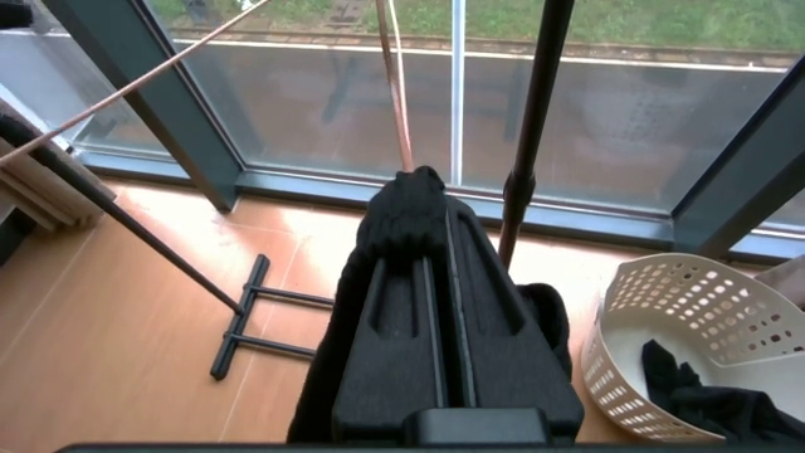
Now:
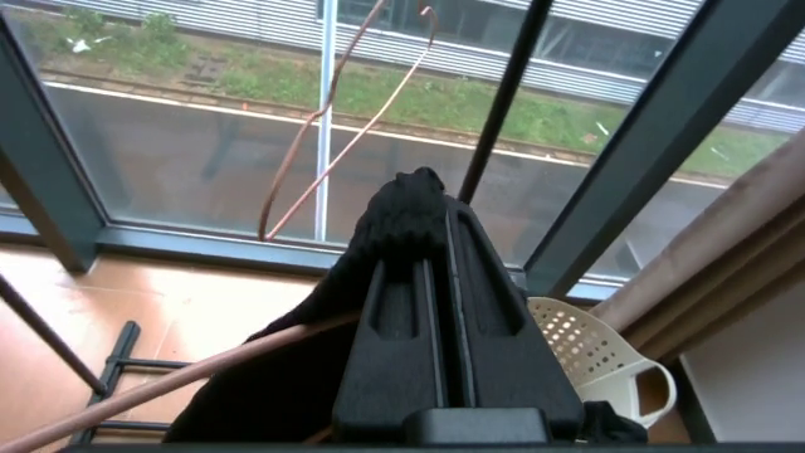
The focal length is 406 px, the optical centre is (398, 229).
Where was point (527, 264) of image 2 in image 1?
[676, 210]
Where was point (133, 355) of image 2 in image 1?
[264, 284]
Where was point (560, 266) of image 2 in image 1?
[720, 214]
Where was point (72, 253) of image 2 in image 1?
[217, 194]
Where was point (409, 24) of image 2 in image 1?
out of view
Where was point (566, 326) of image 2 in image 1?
[719, 291]
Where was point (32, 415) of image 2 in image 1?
[197, 324]
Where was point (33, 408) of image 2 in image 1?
[197, 319]
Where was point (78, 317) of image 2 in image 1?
[225, 249]
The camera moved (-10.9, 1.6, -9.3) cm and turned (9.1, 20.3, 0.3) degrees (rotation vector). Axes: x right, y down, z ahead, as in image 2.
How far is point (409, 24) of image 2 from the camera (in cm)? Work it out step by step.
Same point in image 1: out of view, so can't triangulate
Depth ≈ 84.3 cm
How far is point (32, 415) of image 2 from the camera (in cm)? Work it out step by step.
Same point in image 1: (197, 324)
Lens distortion: small
With the camera's turn undone = (197, 324) rotated by (-9.1, -20.3, -0.3) degrees = (-55, 441)
Disparity in x = -55 - 32 = -87 px
Pixels from centre = -55 - 398 = -453 px
Depth = (focal length * move right - pixels from centre * move ahead) / disparity = (406 * (-10.9) - (-453) * (-9.3)) / (-87) = (-4425.4 - 4212.9) / (-87) = -8638.3 / (-87) = 99.3 cm
